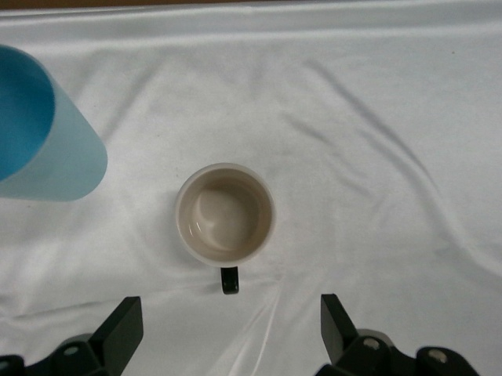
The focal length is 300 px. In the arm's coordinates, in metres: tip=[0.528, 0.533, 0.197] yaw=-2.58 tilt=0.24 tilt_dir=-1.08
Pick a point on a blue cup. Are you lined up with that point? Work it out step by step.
Blue cup: pixel (63, 170)
Spot straight below the gripper: (238, 269)
Gap right in the image ≈ -0.151 m
Gap up in the image ≈ 0.089 m
Image right, in the arm's axes = (cos(yaw), sin(yaw)) = (cos(-2.58), sin(-2.58)) = (-0.846, -0.533)
Image up, in the arm's axes = (-sin(yaw), cos(yaw)) = (0.533, -0.846)
Move = gap right × image right + gap up × image up = -0.151 × (-0.846, -0.533) + 0.089 × (0.533, -0.846) = (0.175, 0.005) m
Goal = tip + move = (0.528, 0.533) + (0.175, 0.005) = (0.703, 0.538) m
Distance to move = √(0.175² + 0.005²) = 0.175 m
Lined up (within 0.02 m)? 0.175 ≥ 0.02, so no
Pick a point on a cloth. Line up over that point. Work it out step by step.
Cloth: pixel (359, 105)
Spot straight below the gripper: (238, 269)
Gap right in the image ≈ 0.152 m
Gap up in the image ≈ 0.188 m
Image right, in the arm's axes = (cos(yaw), sin(yaw)) = (cos(-2.58), sin(-2.58)) = (-0.846, -0.533)
Image up, in the arm's axes = (-sin(yaw), cos(yaw)) = (0.533, -0.846)
Move = gap right × image right + gap up × image up = 0.152 × (-0.846, -0.533) + 0.188 × (0.533, -0.846) = (-0.028, -0.240) m
Goal = tip + move = (0.528, 0.533) + (-0.028, -0.240) = (0.500, 0.293) m
Distance to move = √((-0.028)² + (-0.240)²) = 0.242 m
Already lined up (within 0.02 m)? 0.242 ≥ 0.02, so no
